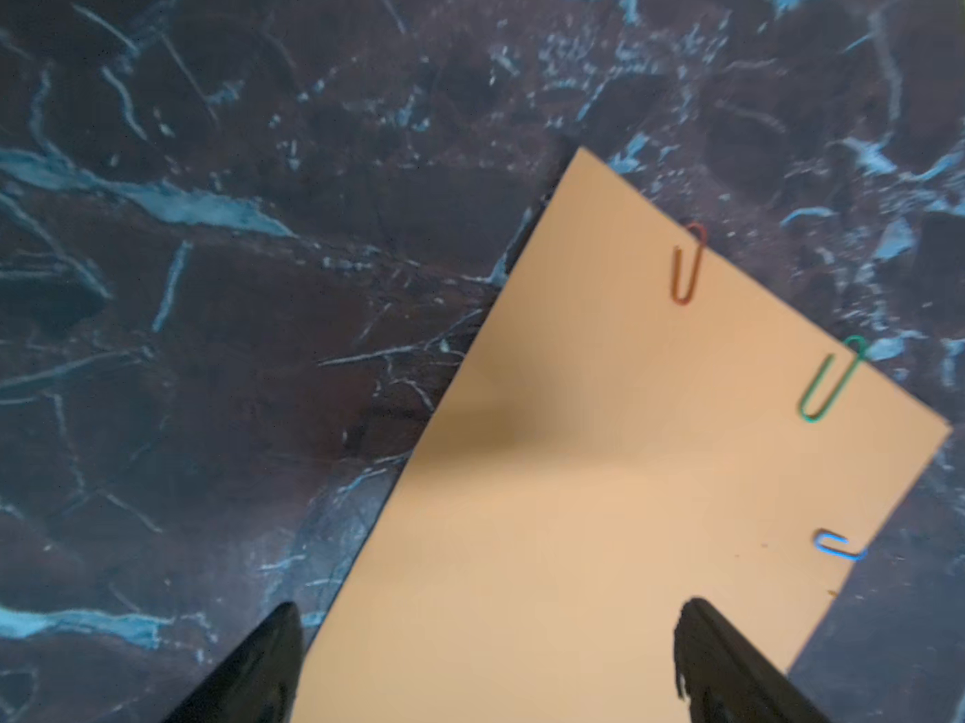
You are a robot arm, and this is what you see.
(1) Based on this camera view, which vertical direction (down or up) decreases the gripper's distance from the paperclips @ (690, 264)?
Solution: up
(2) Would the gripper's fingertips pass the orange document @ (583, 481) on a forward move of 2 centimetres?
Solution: no
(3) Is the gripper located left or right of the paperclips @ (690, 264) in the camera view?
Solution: left
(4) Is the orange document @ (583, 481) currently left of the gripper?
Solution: no
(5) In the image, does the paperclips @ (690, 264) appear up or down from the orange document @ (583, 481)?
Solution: up
